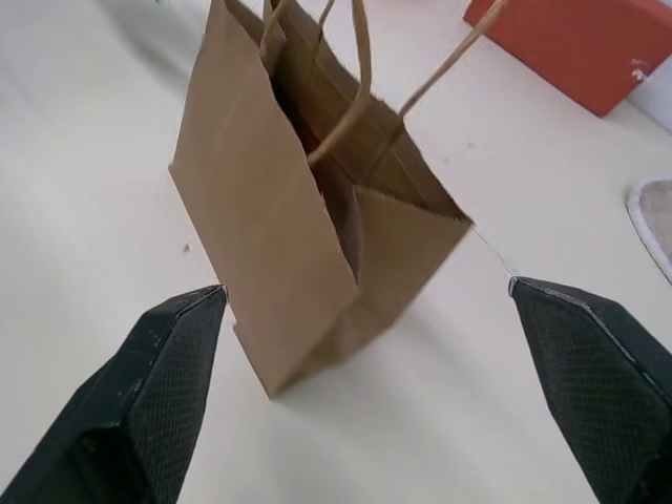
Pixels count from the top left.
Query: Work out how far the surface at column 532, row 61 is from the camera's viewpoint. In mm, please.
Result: 579 mm
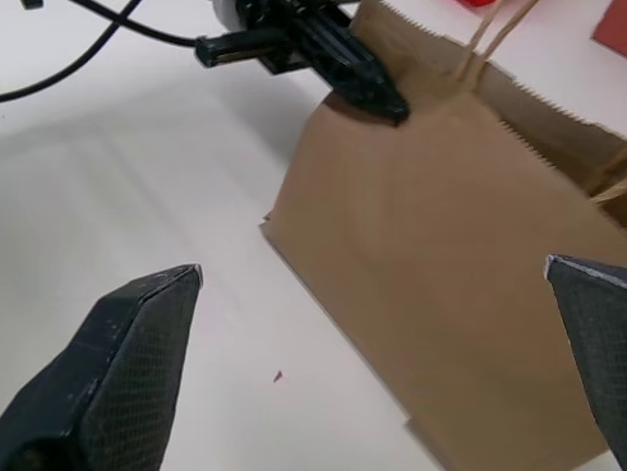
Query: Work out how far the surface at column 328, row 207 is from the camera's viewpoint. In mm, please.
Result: 279 mm
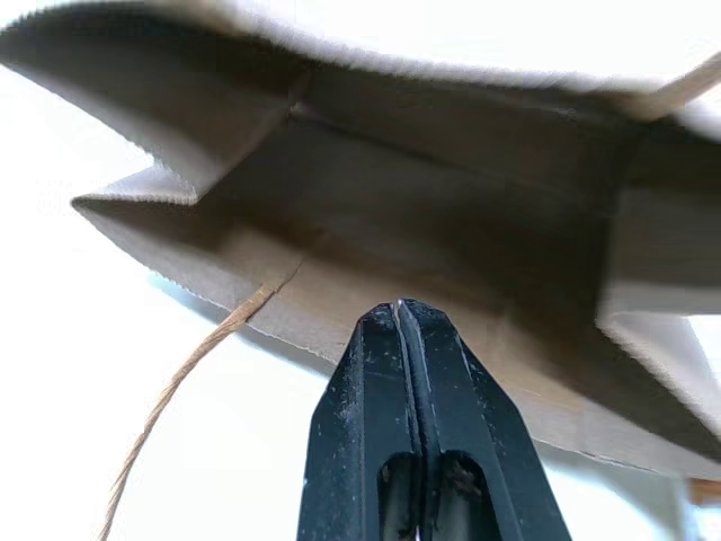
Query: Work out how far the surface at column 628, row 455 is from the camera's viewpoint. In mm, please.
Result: 113 mm
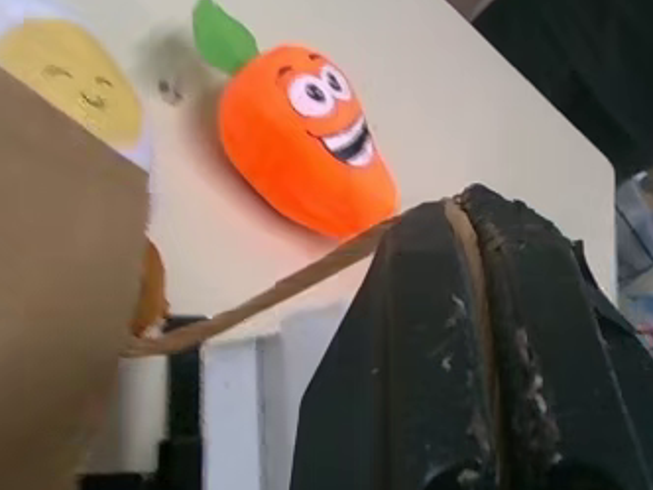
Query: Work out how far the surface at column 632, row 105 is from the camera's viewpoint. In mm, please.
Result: 808 mm
